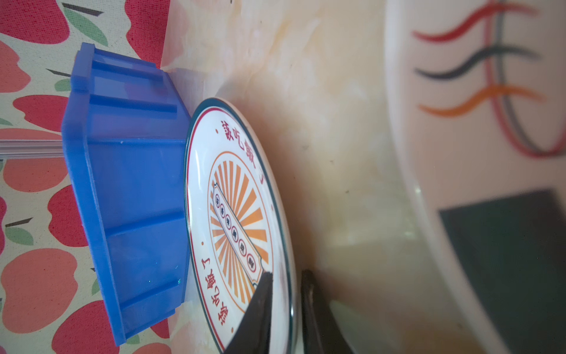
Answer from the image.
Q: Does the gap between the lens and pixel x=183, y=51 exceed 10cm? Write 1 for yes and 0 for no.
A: 1
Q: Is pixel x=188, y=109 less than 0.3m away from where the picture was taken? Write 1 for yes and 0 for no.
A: 1
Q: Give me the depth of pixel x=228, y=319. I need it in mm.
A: I'd estimate 162mm.
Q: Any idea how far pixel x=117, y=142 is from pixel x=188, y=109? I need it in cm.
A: I get 10.1cm.
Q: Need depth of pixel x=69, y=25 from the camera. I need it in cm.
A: The camera is 32.0cm from pixel x=69, y=25.
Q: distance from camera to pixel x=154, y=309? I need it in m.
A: Pixel x=154, y=309 sits about 0.311m away.
